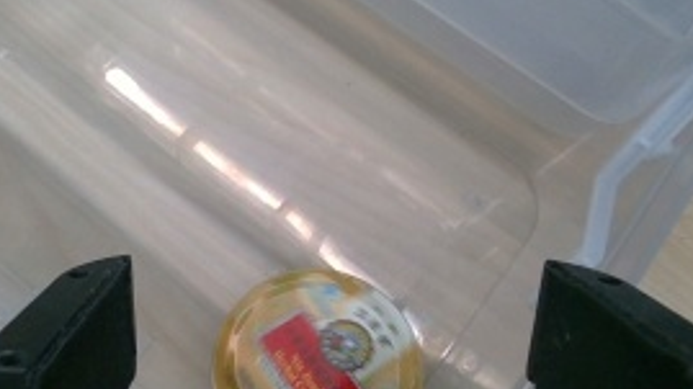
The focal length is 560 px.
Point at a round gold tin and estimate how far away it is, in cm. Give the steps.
Position in the image: (318, 385)
Opposite edges: (215, 372), (421, 372)
Apparent size = 421 - 215 = 206 px
Actual size ≈ 7.2 cm
Distance = focal length * actual size / apparent size = 560 * 7.2 / 206 = 19.6 cm
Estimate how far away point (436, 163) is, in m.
0.248
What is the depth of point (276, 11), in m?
0.270
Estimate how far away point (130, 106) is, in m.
0.250
